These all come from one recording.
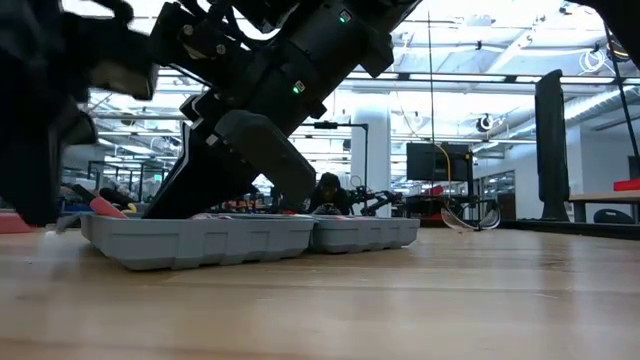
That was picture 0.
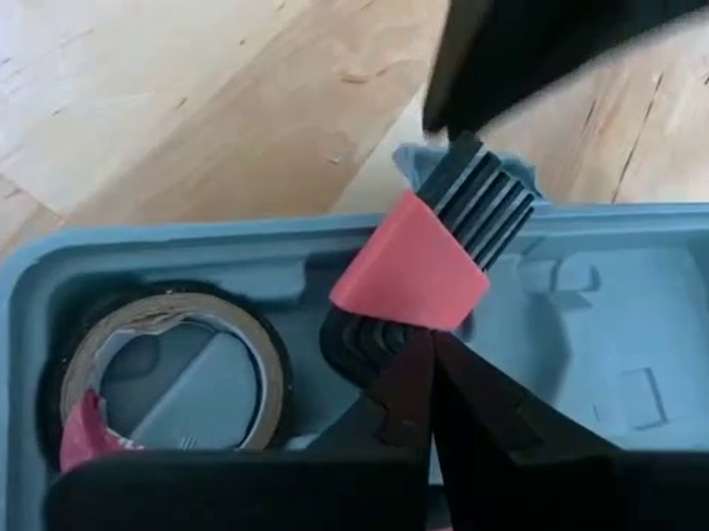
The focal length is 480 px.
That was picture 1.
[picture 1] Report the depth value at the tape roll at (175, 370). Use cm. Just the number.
11.1
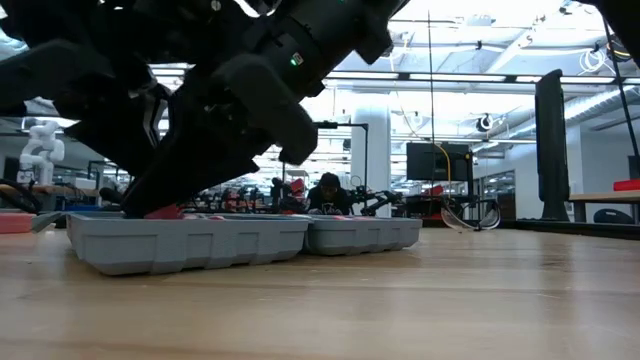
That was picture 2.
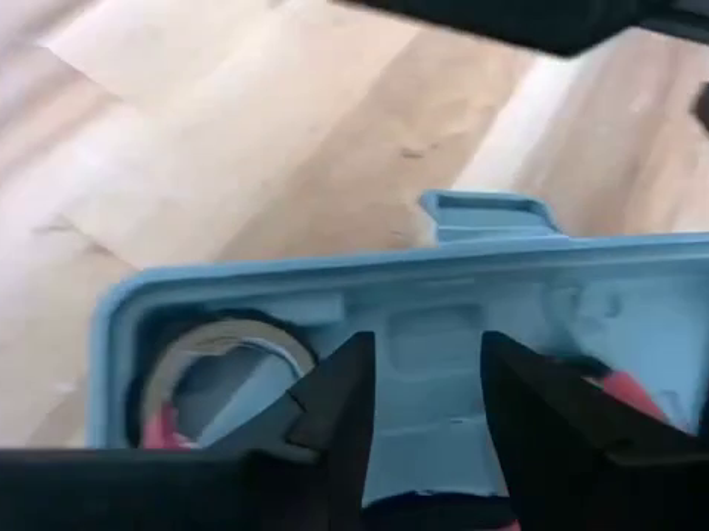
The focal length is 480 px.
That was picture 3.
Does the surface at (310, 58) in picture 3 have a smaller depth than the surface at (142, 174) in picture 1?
No
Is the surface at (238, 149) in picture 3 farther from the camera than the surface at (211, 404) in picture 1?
Yes
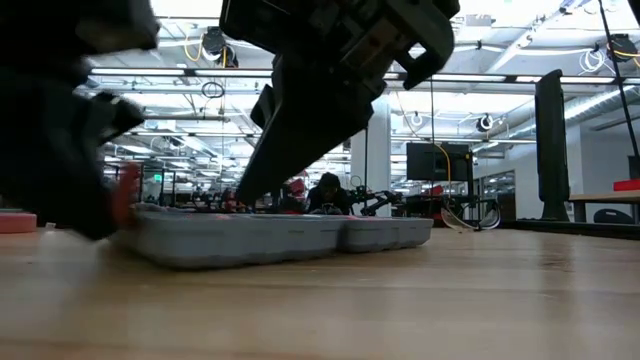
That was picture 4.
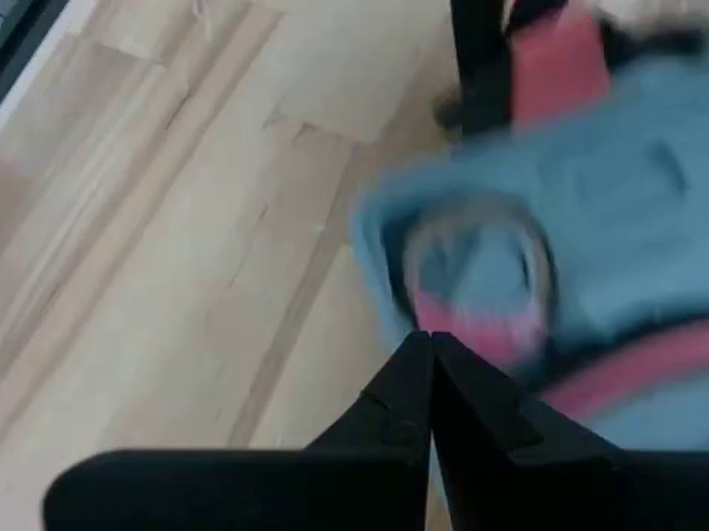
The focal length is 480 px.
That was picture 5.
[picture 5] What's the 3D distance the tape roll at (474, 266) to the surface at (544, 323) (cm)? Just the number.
2.3
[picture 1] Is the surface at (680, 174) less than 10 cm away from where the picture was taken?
No
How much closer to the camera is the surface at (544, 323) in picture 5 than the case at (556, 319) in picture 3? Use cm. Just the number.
2.4
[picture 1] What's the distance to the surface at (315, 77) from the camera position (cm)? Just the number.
14.5
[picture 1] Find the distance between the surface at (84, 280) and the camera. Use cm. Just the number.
10.8
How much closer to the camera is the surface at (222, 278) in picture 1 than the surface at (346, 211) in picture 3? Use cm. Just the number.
4.0
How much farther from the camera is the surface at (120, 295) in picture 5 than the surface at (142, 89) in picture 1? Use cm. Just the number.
3.1
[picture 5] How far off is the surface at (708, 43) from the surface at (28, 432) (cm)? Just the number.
25.1
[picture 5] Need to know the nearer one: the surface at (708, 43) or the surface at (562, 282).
surface at (562, 282)
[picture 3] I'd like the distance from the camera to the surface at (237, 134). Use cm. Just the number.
15.9
